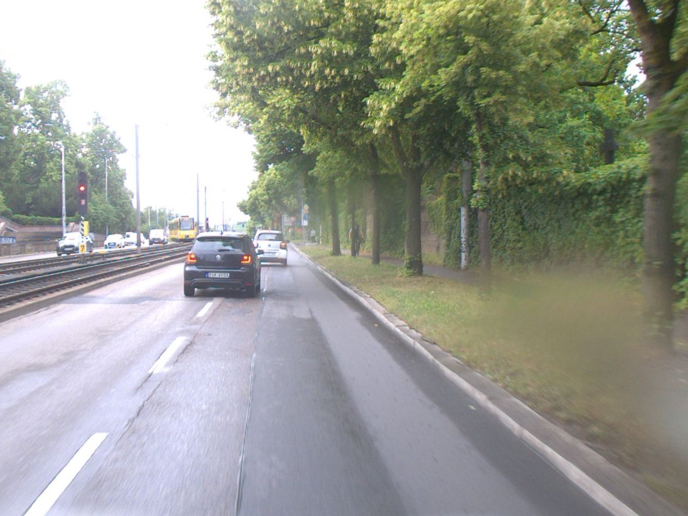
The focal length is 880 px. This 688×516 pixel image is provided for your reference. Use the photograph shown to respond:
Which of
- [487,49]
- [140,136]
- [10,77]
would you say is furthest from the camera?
[10,77]

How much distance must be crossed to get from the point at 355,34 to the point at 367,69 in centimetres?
91

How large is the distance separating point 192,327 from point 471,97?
22.1 ft

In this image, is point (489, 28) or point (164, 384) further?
point (489, 28)

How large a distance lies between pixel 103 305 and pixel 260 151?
28424 mm

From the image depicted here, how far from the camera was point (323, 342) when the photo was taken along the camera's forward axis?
38.6 feet

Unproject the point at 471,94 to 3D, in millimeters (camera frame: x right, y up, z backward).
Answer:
(2331, 2863, -16210)

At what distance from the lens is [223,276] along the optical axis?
738 inches

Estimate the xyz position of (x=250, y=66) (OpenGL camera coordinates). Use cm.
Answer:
(-217, 426, -2030)

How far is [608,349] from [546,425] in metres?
3.49

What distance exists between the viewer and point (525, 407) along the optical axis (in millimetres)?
7278

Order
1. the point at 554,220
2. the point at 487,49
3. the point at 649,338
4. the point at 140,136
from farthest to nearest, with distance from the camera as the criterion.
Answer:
the point at 140,136
the point at 554,220
the point at 487,49
the point at 649,338

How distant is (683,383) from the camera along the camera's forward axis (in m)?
7.87

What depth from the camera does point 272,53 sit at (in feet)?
70.8

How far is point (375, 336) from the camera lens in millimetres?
12547

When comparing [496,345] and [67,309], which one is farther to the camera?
[67,309]

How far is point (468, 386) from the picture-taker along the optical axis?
8660mm

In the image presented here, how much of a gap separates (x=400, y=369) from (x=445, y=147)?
1372 cm

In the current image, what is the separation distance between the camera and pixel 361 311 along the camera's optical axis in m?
16.4

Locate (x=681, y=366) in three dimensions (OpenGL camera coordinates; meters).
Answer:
(3.32, -1.01, -8.95)

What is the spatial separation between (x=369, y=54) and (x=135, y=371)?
1292cm

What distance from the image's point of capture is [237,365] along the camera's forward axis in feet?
31.7

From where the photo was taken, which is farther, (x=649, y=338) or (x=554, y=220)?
(x=554, y=220)
